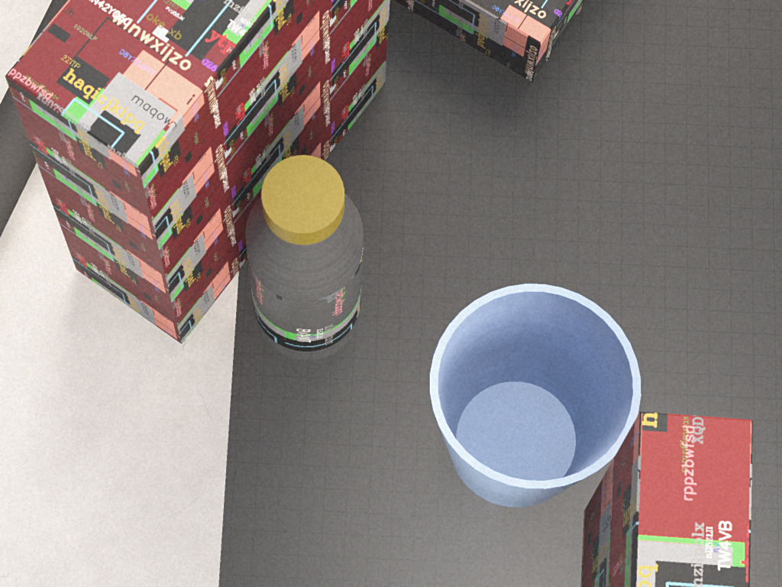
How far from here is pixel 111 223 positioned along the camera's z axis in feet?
2.609

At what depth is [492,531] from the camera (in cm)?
88.3

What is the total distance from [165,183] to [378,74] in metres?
0.203

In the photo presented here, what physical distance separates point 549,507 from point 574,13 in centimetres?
22.0

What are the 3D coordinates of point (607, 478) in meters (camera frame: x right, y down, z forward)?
(0.082, 0.070, 0.808)

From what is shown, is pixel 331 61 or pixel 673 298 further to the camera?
pixel 673 298

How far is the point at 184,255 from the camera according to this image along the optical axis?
819 millimetres

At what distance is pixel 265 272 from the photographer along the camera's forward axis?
80.6 centimetres

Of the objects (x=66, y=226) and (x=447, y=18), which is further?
(x=447, y=18)

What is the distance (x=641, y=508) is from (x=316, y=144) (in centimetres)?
25.5

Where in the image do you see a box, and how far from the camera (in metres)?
[185,129], 0.722 metres

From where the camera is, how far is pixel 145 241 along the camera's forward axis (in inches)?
30.93

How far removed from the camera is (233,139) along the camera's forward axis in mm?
780

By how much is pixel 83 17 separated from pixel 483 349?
228mm

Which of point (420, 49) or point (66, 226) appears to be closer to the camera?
point (66, 226)

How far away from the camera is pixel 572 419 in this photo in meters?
0.893

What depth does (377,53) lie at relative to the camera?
0.895 metres

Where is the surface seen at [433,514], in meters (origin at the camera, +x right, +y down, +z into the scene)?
(0.018, 0.091, 0.885)
